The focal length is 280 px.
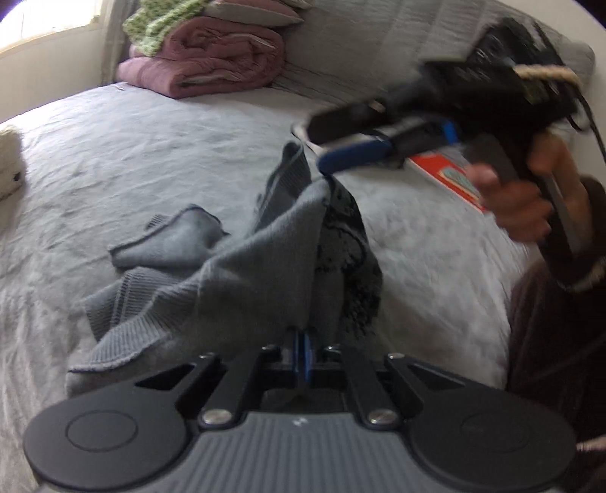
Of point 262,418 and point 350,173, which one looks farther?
point 350,173

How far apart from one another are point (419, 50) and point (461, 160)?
0.387 metres

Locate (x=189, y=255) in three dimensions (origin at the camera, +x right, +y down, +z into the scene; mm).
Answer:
(-85, -10, 210)

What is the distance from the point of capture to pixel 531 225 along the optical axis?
0.145m

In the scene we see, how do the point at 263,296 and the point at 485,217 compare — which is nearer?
the point at 263,296

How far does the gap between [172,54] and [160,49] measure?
5.4cm

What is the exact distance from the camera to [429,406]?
0.060m

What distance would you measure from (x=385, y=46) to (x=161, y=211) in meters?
0.890

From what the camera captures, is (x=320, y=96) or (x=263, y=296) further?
(x=320, y=96)

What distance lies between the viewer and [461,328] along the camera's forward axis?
263 mm

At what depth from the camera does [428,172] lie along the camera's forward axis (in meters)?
0.582

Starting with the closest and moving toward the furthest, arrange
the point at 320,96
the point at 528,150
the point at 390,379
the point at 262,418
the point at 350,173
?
the point at 262,418
the point at 390,379
the point at 528,150
the point at 350,173
the point at 320,96

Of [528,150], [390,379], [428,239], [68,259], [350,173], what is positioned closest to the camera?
[390,379]

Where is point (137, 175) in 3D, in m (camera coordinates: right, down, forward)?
(-0.241, -0.139, 0.357)

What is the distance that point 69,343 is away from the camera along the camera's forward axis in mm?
167

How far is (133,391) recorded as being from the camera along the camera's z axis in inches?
2.49

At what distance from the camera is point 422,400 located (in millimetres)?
63

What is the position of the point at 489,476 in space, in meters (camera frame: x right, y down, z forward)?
(0.037, 0.040, 0.034)

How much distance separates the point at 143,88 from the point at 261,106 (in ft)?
1.853

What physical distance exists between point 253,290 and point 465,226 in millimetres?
438

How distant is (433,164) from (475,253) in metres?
0.338

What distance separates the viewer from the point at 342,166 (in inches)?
7.99

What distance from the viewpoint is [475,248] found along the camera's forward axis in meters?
0.388
